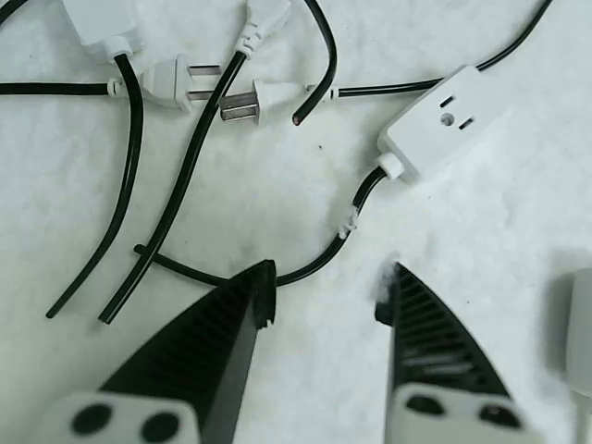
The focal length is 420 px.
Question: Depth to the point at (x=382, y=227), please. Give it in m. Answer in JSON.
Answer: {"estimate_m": 0.184}

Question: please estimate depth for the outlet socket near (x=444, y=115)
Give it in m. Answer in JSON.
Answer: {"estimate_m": 0.176}

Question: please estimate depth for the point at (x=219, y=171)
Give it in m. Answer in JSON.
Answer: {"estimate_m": 0.190}

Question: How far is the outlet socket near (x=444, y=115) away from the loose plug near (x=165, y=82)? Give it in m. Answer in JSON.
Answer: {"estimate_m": 0.123}

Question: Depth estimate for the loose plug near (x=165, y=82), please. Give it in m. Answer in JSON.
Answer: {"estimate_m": 0.187}

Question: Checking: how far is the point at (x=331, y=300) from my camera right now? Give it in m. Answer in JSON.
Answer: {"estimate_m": 0.177}

